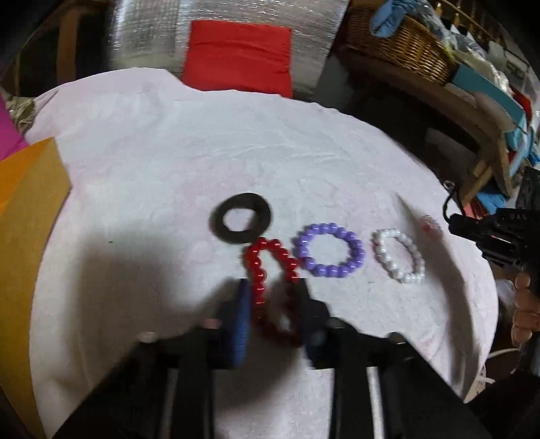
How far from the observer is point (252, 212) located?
0.166 meters

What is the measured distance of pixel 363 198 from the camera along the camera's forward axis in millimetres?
219

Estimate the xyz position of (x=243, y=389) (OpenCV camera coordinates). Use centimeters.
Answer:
(-1.4, 8.4, 8.7)

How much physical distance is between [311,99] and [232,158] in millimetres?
893

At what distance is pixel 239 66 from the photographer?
51.8cm

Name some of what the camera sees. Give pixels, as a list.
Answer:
- red bead bracelet (270,287)

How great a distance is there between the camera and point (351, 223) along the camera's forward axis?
185 millimetres

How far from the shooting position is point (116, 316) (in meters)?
0.093

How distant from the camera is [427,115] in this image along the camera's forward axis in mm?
581

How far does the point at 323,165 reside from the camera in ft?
0.795

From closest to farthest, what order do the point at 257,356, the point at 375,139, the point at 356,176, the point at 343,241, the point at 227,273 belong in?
the point at 257,356, the point at 227,273, the point at 343,241, the point at 356,176, the point at 375,139

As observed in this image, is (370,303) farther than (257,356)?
Yes

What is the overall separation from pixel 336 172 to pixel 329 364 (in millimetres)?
219

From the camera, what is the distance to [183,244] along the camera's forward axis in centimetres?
13.6

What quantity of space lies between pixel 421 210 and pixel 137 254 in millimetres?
356

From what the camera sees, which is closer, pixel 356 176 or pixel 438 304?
pixel 438 304

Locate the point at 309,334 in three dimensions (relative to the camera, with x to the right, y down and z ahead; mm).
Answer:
(17, 42, 77)

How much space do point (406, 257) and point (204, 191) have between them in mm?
204
